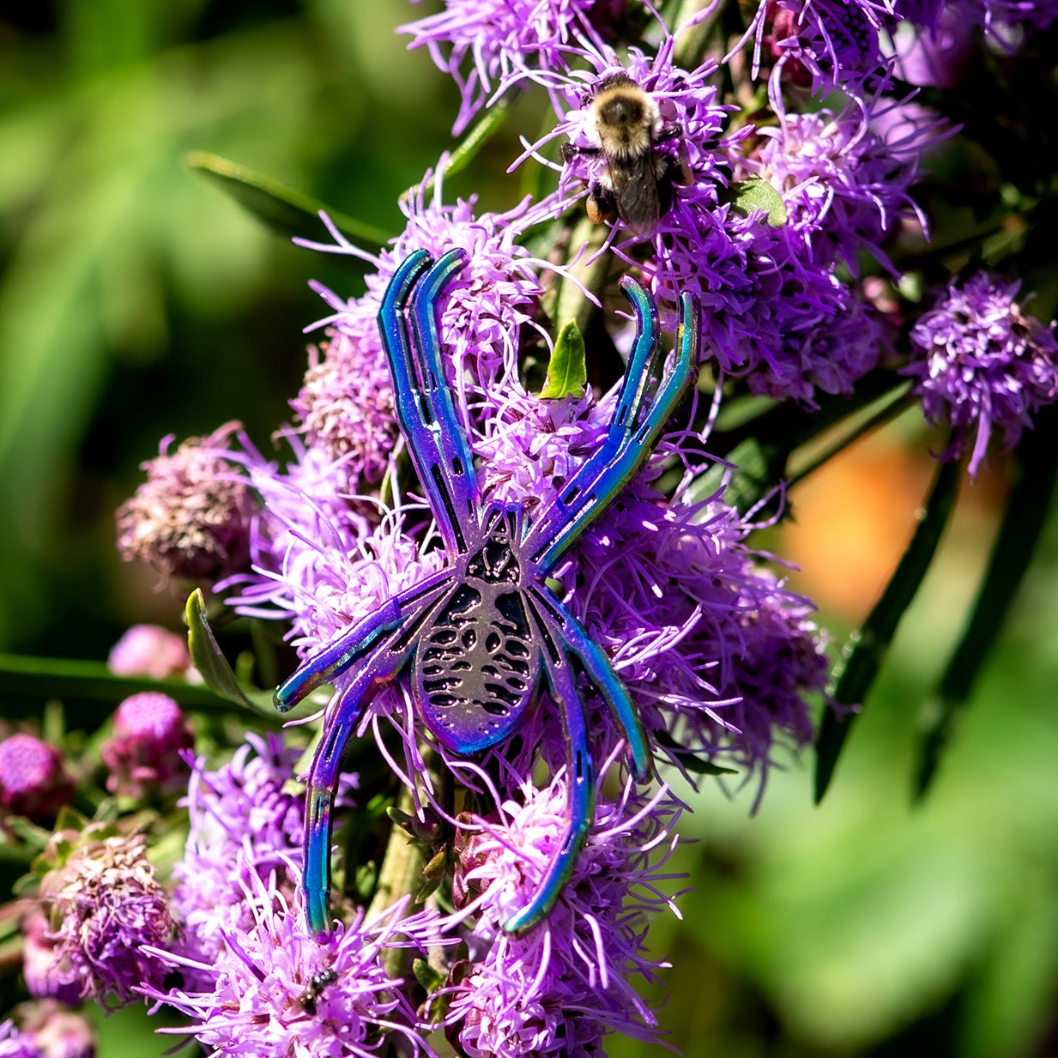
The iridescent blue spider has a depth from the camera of 0.15 metres.
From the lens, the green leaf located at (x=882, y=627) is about 0.18 metres away.
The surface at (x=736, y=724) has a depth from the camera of 0.17 metres.
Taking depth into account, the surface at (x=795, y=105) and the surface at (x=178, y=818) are 0.09 metres apart.
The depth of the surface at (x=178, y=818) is 0.19 metres.
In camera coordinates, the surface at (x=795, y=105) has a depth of 0.17 metres.
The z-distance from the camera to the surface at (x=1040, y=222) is 0.18 metres.
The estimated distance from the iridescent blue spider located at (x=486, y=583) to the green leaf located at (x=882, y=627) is 0.05 metres.
